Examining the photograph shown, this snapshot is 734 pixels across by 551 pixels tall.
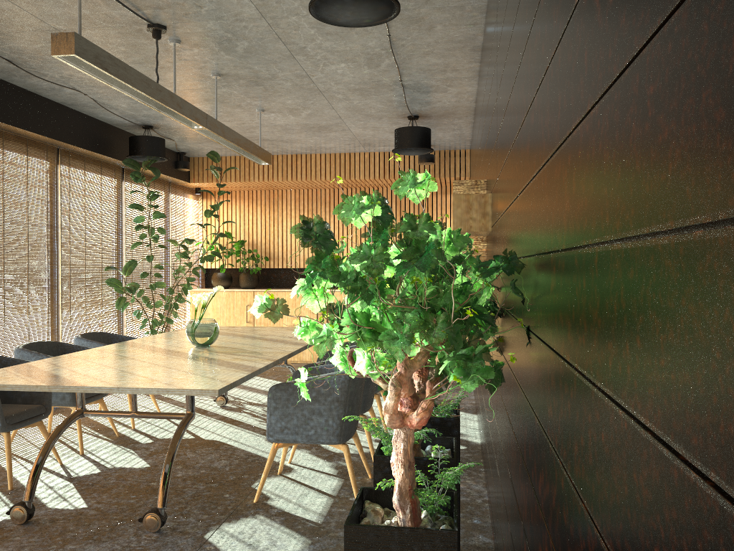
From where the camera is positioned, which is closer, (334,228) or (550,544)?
(550,544)

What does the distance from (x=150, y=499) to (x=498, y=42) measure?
3.75 metres

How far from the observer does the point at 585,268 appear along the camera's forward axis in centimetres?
107

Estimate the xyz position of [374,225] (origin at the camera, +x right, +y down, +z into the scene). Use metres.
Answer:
(0.02, -0.16, 2.05)

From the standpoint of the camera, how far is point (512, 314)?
2.49 m

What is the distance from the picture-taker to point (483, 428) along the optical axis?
17.1 ft

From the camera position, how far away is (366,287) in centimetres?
187

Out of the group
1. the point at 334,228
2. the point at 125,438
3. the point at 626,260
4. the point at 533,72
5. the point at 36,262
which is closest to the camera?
the point at 626,260

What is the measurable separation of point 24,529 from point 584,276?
4135mm

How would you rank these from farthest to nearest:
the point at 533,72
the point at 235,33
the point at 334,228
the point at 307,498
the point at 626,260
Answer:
the point at 334,228, the point at 235,33, the point at 307,498, the point at 533,72, the point at 626,260

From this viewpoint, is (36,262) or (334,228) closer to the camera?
(36,262)

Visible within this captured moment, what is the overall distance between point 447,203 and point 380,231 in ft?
30.4

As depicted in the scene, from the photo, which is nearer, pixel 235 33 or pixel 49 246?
pixel 235 33

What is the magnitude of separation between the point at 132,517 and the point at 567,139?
395cm

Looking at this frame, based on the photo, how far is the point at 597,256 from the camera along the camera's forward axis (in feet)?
3.21

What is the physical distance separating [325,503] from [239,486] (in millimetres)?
746

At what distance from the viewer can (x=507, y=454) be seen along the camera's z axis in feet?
8.89

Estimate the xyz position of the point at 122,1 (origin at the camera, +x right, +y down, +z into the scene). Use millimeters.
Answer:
(-1709, -1914, 4437)

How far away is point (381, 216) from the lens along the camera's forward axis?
6.75 ft

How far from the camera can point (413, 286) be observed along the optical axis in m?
2.06

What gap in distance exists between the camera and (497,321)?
11.2ft

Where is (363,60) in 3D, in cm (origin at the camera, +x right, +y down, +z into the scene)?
(-4, -193, 572)

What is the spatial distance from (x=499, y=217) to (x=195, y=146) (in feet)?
24.4
